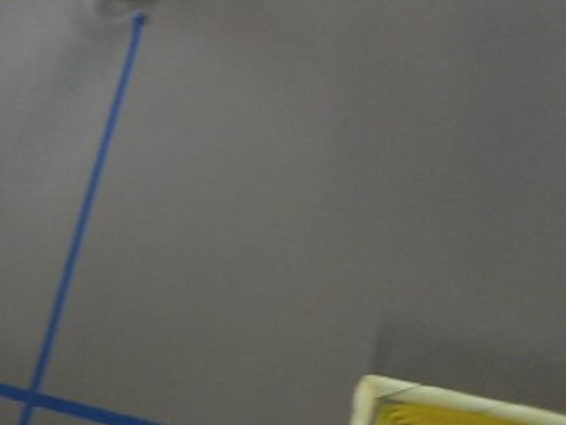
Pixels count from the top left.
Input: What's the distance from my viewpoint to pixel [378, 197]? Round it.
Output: around 21 inches
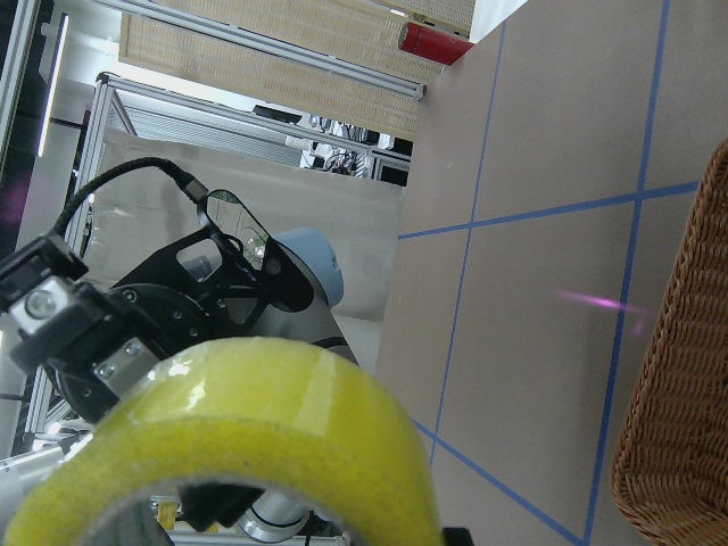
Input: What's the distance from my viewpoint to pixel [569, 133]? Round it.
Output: around 29 inches
